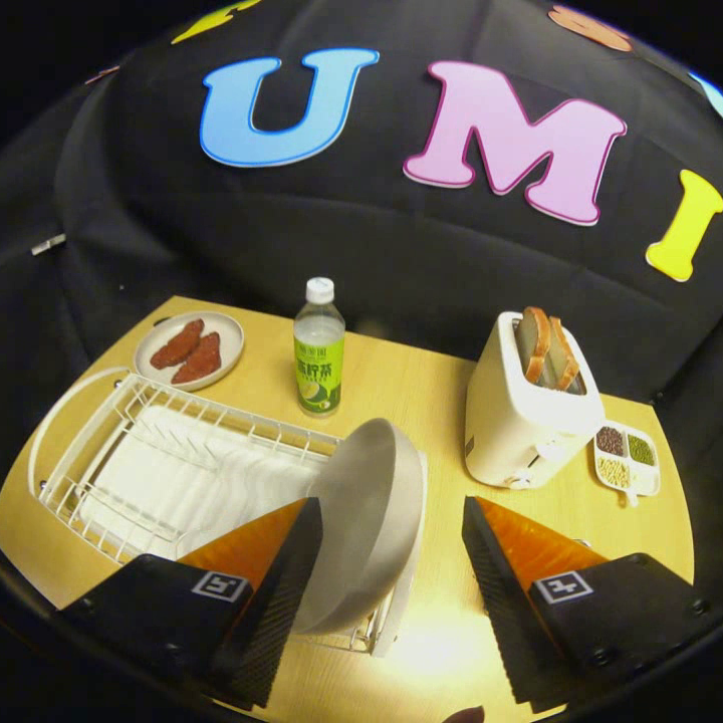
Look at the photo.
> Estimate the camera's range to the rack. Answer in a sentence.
Its depth is about 32.4cm.
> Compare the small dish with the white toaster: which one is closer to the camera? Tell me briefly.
The white toaster, I think.
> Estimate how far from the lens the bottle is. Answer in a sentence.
Its depth is about 34.9cm.
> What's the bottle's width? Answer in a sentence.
I'd say 5.6cm.
